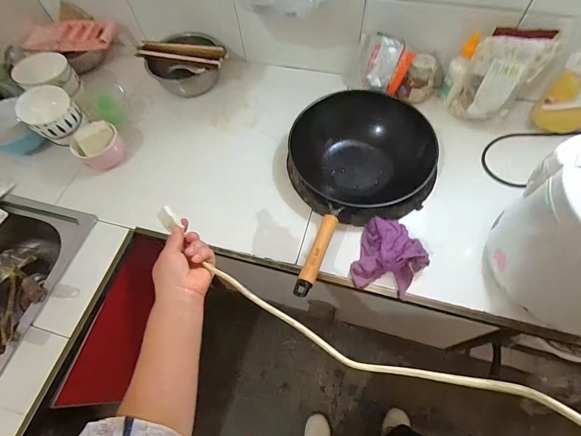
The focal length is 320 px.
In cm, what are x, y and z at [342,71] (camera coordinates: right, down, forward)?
(14.6, -40.6, 90.1)

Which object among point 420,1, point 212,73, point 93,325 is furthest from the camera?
point 212,73

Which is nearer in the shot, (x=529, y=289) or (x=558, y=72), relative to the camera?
(x=529, y=289)

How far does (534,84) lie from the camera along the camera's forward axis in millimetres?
716

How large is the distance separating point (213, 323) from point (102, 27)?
3.688 feet

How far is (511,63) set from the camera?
679 millimetres

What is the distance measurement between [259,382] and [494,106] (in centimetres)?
122.5

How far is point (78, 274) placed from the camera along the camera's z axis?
2.265 feet

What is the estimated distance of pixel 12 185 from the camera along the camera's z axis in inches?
31.47

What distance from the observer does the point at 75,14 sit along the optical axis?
956 mm

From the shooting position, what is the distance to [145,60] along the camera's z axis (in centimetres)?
87.9

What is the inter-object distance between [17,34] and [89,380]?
0.999 metres

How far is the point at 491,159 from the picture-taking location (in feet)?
2.652

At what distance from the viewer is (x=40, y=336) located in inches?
24.86

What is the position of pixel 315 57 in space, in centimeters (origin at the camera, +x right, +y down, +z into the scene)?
(6.9, -44.7, 90.4)

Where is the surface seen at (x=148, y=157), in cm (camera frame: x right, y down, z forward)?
(-37.2, -15.7, 84.0)

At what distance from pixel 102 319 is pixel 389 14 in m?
0.958

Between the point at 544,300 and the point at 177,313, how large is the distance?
1.829 feet

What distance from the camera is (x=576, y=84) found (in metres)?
0.693

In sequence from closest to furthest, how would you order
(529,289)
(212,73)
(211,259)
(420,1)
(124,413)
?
(124,413) → (211,259) → (529,289) → (420,1) → (212,73)

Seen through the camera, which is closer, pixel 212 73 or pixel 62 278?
pixel 62 278

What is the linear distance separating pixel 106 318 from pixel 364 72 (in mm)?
861

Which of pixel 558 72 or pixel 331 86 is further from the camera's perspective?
pixel 331 86
